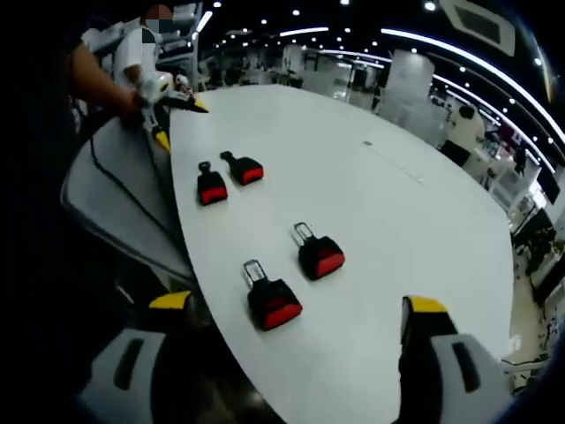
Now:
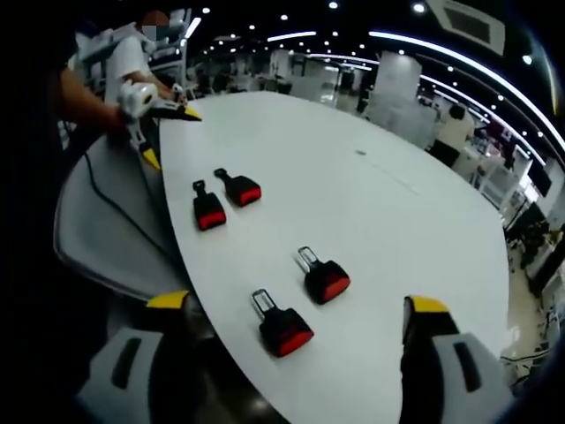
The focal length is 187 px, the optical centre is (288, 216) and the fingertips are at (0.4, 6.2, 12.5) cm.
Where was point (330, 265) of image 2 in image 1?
[325, 241]
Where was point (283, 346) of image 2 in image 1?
[269, 318]
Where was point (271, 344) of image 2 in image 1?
[258, 317]
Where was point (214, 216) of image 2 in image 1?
[216, 192]
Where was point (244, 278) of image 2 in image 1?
[239, 250]
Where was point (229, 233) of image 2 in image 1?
[230, 208]
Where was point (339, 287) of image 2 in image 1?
[333, 263]
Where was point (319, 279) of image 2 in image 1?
[313, 254]
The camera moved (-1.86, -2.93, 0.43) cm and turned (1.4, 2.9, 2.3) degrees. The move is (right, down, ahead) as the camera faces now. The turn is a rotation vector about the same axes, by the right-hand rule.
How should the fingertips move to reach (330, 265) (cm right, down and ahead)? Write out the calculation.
Same point in image 1: (325, 241)
Lens distortion: too large to triangulate
Estimated depth ≈ 24.3 cm
Right of the camera ≈ 5.7 cm
Down from the camera ≈ 6.6 cm
Offset = (right, down, depth) - fingertips = (5.7, 6.6, 24.3) - (0.4, 6.2, 12.5) = (5.3, 0.4, 11.8) cm
Is that point where the fingertips would close? no
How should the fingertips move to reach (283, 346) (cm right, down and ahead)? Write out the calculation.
Same point in image 1: (269, 318)
Lens distortion: too large to triangulate
Estimated depth ≈ 16.5 cm
Right of the camera ≈ -0.5 cm
Down from the camera ≈ 13.8 cm
Offset = (right, down, depth) - fingertips = (-0.5, 13.8, 16.5) - (0.4, 6.2, 12.5) = (-0.9, 7.6, 4.0) cm
Is that point where the fingertips would close? no
